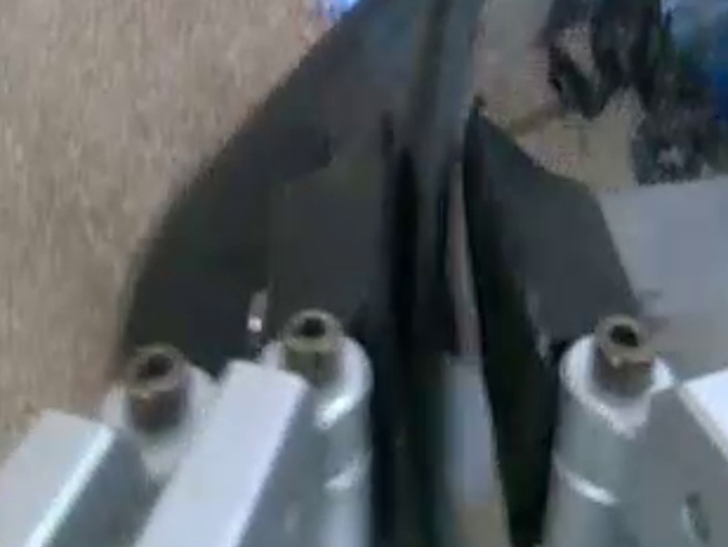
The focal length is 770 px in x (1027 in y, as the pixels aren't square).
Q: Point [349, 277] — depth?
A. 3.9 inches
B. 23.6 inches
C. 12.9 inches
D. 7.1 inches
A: A.
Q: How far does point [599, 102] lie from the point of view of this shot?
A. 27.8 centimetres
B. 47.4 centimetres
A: B.
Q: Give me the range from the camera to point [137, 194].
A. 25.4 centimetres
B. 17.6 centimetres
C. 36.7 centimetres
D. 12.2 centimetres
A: C.
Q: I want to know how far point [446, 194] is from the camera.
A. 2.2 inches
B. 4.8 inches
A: B.
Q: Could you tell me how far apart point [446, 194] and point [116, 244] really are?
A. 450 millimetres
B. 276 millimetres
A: B.
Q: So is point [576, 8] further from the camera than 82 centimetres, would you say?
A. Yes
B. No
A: B.
